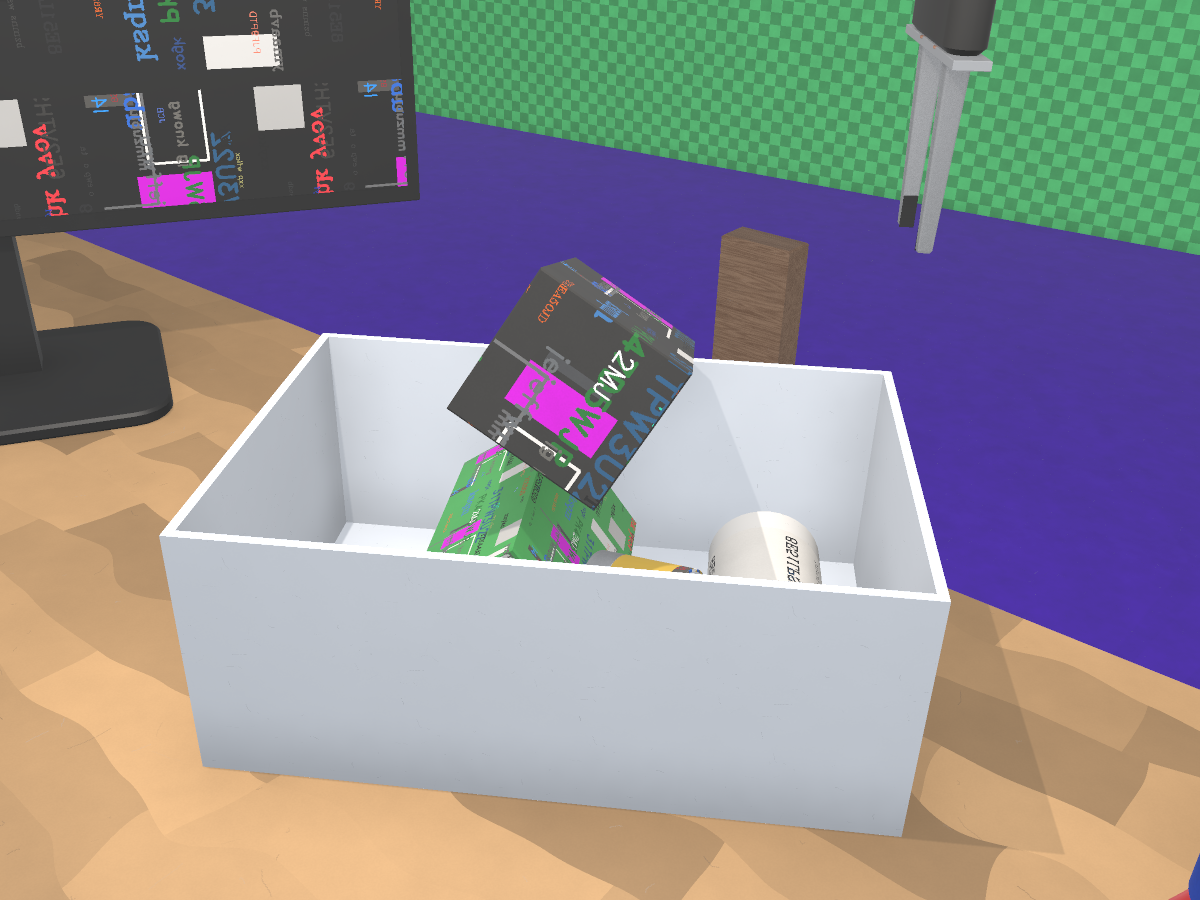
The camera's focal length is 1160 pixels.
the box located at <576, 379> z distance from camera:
46.7 cm
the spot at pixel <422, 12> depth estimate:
464.3 cm
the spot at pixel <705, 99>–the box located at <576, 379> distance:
389.6 cm
